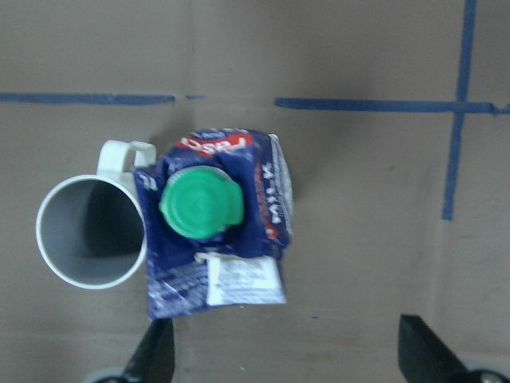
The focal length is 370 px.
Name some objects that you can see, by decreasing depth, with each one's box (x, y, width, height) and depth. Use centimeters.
white mug: [36, 140, 120, 149], 31.8 cm
blue plastic package: [133, 128, 159, 190], 16.4 cm
green bottle cap: [159, 166, 85, 73], 15.6 cm

